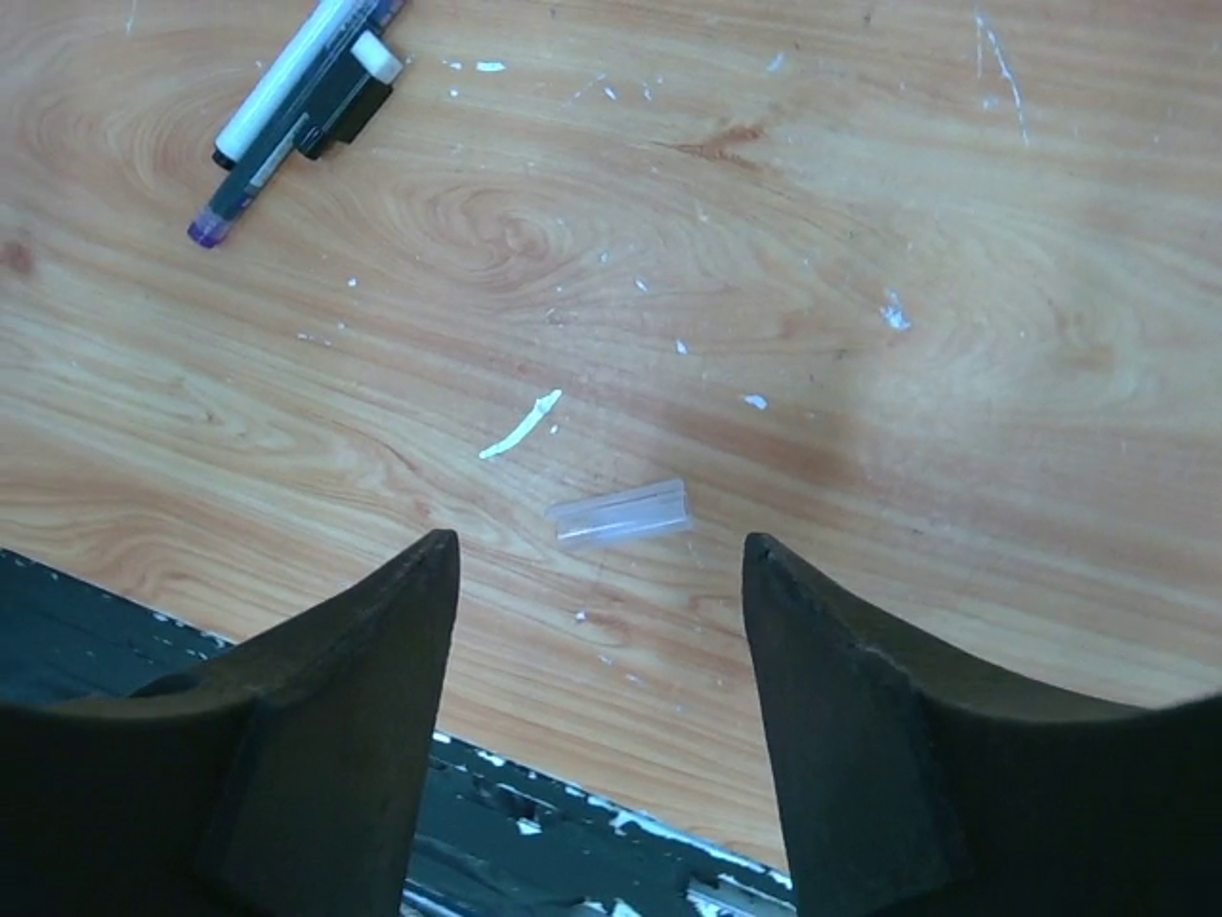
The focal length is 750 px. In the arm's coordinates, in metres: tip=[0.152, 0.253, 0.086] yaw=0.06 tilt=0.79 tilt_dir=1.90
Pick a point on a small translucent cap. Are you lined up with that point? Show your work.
Small translucent cap: at (652, 511)
Where the gripper would land if lowered straight down: (646, 495)
Error right in the picture: about 0.002 m
Error up in the picture: about -0.004 m
Picture right, in the arm's axes = (cos(yaw), sin(yaw)) = (cos(0.06), sin(0.06)) = (0.998, 0.060)
Picture up, in the arm's axes = (-sin(yaw), cos(yaw)) = (-0.060, 0.998)
Move = error right * picture right + error up * picture up = 0.002 * (0.998, 0.060) + (-0.004) * (-0.060, 0.998) = (0.002, -0.004) m
New position = tip + move = (0.152, 0.253) + (0.002, -0.004) = (0.154, 0.249) m
Length of the move = sqrt(0.002^2 + (-0.004)^2) = 0.004 m
Lined up (within 0.02 m)? 0.004 < 0.02, so yes
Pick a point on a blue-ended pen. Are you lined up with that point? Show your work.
Blue-ended pen: at (329, 81)
Where the gripper would land if lowered straight down: (646, 495)
Error right in the picture: about -0.097 m
Error up in the picture: about 0.122 m
Picture right, in the arm's axes = (cos(yaw), sin(yaw)) = (cos(0.06), sin(0.06)) = (0.998, 0.060)
Picture up, in the arm's axes = (-sin(yaw), cos(yaw)) = (-0.060, 0.998)
Move = error right * picture right + error up * picture up = -0.097 * (0.998, 0.060) + 0.122 * (-0.060, 0.998) = (-0.104, 0.116) m
New position = tip + move = (0.152, 0.253) + (-0.104, 0.116) = (0.048, 0.369) m
Length of the move = sqrt((-0.104)^2 + 0.116^2) = 0.156 m
Lined up (within 0.02 m)? 0.156 >= 0.02, so no
